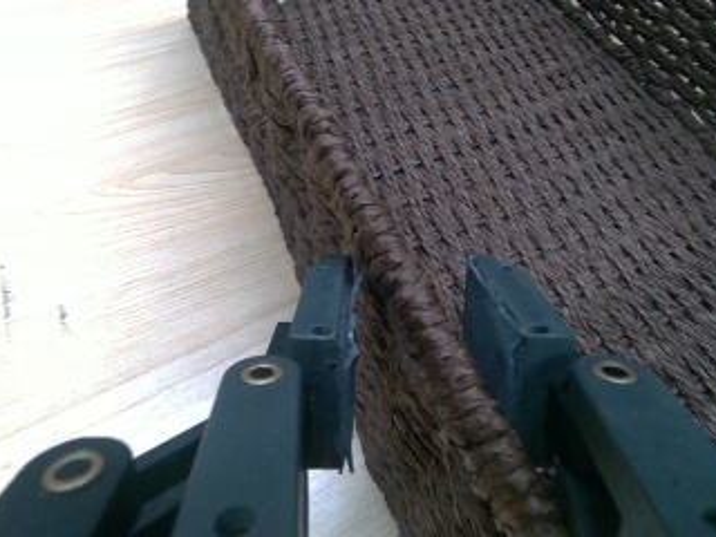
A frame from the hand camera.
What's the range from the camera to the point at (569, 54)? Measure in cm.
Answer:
30
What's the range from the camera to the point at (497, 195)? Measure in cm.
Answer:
24
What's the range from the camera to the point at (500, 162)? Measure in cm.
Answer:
25
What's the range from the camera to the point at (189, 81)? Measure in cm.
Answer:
30
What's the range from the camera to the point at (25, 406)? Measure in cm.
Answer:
19
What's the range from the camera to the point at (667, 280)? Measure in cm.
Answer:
22
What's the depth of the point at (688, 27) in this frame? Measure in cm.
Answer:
27
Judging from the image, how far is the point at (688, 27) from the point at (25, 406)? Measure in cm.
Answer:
37
